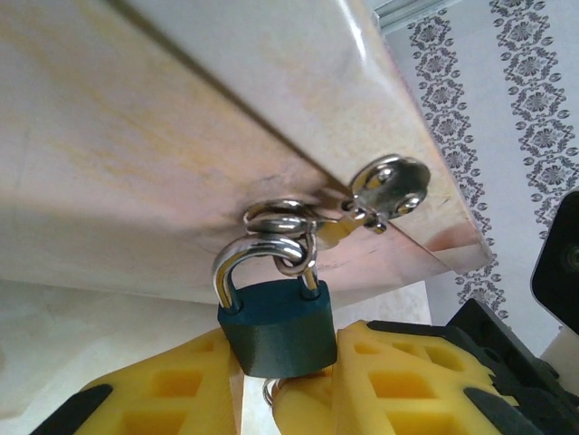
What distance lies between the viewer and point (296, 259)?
74 millimetres

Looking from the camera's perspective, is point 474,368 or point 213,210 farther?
point 474,368

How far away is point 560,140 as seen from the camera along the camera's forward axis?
0.543 meters

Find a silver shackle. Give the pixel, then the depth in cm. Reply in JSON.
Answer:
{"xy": [262, 249], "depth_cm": 7.4}

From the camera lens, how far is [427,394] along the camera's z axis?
6.6cm

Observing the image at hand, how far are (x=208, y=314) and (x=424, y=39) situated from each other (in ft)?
2.227

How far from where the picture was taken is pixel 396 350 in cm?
7.9

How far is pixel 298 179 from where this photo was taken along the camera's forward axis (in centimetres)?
6.6

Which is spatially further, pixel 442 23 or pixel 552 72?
pixel 442 23

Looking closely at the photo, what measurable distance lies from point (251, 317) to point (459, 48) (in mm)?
707

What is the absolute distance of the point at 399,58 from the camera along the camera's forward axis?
0.675 meters

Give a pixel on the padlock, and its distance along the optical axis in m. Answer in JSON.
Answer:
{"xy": [276, 331], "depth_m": 0.077}

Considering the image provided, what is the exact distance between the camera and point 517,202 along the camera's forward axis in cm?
56.9

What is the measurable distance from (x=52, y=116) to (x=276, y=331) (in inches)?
2.23

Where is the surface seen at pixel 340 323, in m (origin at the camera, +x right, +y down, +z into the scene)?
(0.048, 0.086, 0.297)

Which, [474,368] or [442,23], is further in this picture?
[442,23]

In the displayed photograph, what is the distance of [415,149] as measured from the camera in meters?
0.062

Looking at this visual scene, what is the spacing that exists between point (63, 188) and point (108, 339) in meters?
0.090

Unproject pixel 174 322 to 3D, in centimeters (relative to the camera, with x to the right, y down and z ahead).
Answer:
(-4.9, 4.5, 15.8)
